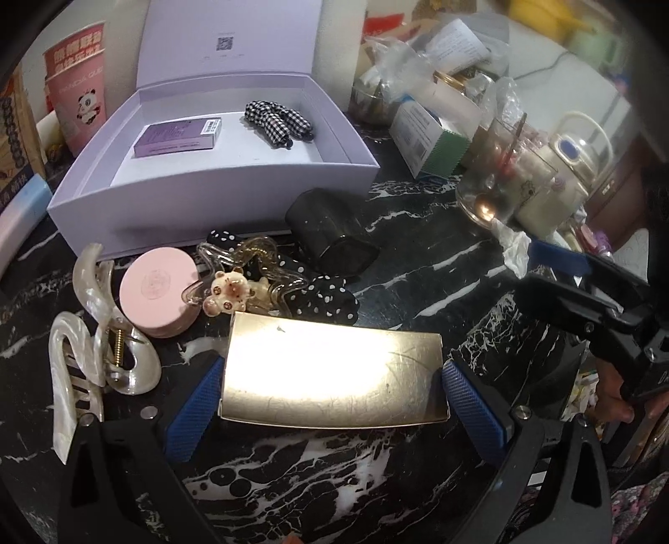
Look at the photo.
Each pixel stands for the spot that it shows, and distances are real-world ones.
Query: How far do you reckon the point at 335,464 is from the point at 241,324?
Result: approximately 8.8 cm
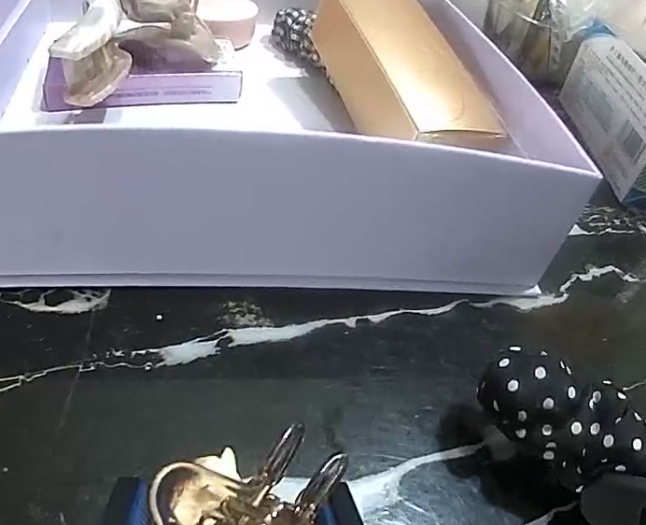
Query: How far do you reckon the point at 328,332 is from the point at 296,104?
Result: approximately 13.6 cm
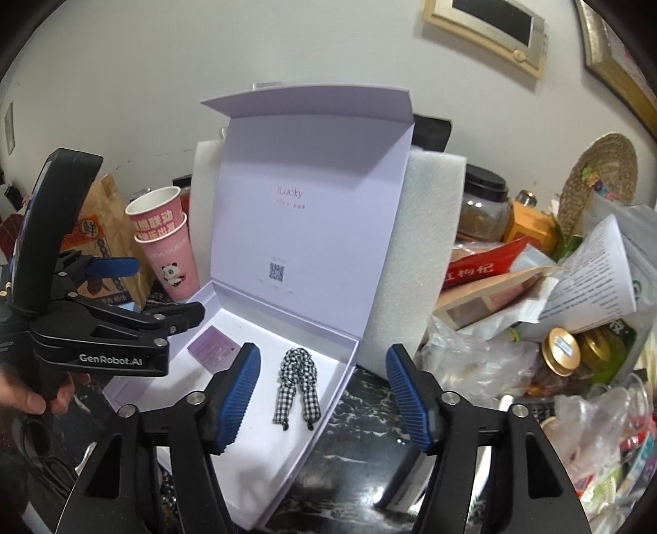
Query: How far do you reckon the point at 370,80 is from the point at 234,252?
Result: approximately 36.3 cm
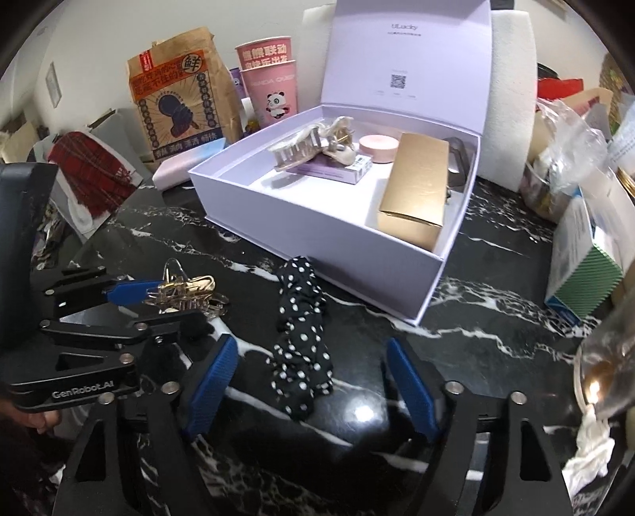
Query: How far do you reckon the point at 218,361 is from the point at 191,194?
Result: approximately 26.9 cm
